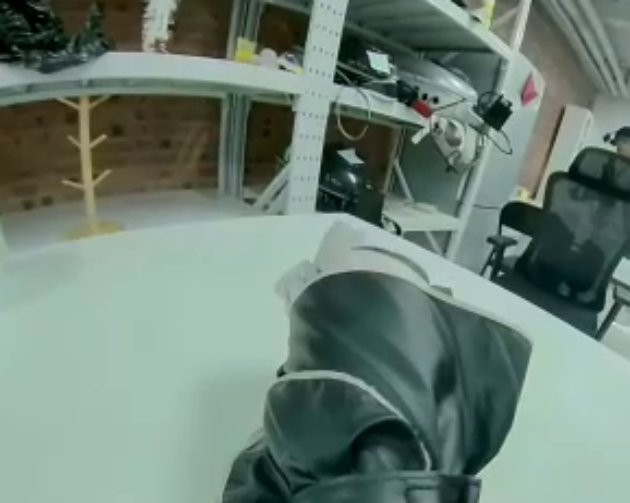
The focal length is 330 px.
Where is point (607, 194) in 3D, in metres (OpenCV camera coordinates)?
(1.301, -0.354, 1.222)

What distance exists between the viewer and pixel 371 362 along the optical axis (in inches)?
3.58

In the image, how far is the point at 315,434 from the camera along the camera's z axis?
78mm

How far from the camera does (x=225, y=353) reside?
0.206 metres

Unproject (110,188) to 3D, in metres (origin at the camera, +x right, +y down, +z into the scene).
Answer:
(-0.811, -0.285, 1.292)

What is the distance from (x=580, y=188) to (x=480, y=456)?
1758 mm

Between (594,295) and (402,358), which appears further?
(594,295)

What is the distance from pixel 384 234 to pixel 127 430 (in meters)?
0.443

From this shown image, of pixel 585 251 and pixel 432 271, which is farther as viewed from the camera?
pixel 585 251

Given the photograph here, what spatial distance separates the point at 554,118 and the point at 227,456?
448.7 centimetres

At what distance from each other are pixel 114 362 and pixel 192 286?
4.31 inches

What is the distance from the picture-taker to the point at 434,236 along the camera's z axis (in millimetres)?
1799

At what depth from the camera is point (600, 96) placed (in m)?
3.846

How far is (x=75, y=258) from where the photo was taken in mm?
320

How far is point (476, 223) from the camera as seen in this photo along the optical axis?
1.754 meters

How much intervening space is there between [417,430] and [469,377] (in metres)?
0.030

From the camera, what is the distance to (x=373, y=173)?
2.063m

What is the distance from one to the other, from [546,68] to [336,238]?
3.993 meters

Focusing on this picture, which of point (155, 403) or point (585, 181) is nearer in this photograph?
point (155, 403)

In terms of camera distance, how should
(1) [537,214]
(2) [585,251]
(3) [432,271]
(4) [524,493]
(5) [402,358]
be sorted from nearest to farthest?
(5) [402,358] < (4) [524,493] < (3) [432,271] < (2) [585,251] < (1) [537,214]

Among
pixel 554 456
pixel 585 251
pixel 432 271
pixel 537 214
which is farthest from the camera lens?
pixel 537 214

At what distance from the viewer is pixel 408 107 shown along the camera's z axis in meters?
1.151

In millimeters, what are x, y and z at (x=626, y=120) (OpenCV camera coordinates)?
(4210, -2220, 3595)
